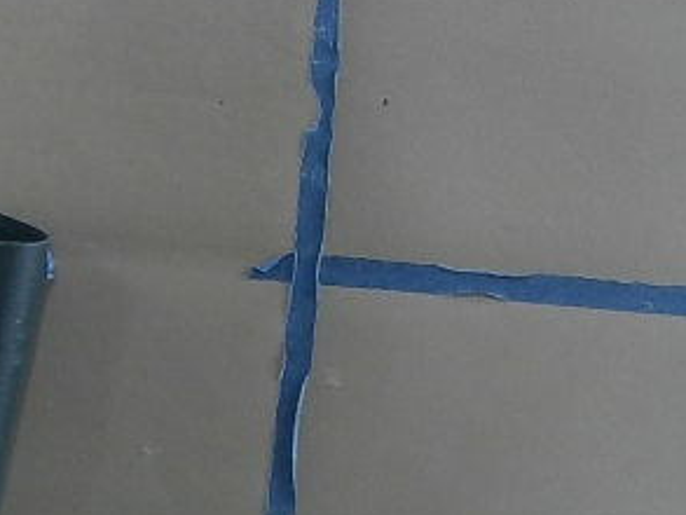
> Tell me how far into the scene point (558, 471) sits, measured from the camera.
359 mm.
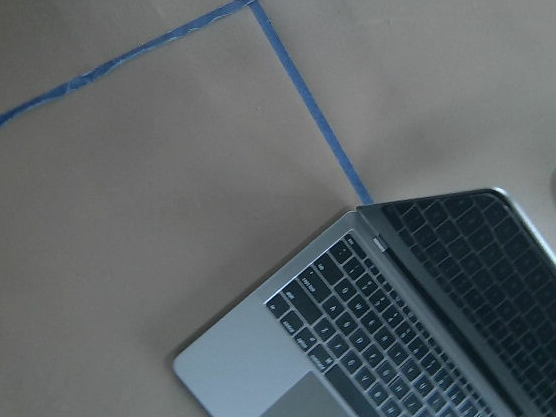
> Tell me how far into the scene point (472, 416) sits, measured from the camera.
436 mm.
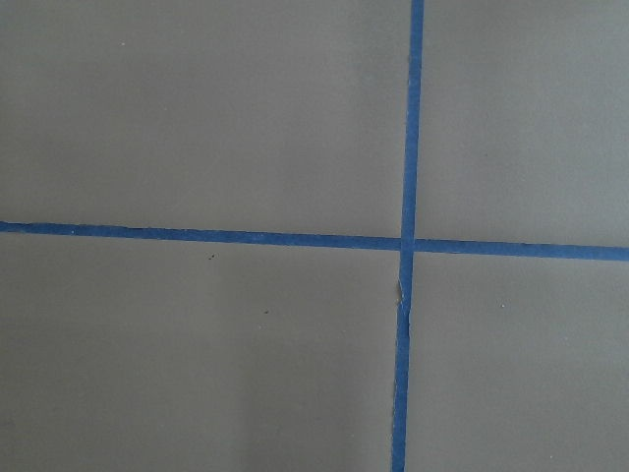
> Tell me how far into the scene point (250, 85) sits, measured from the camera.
388 mm.
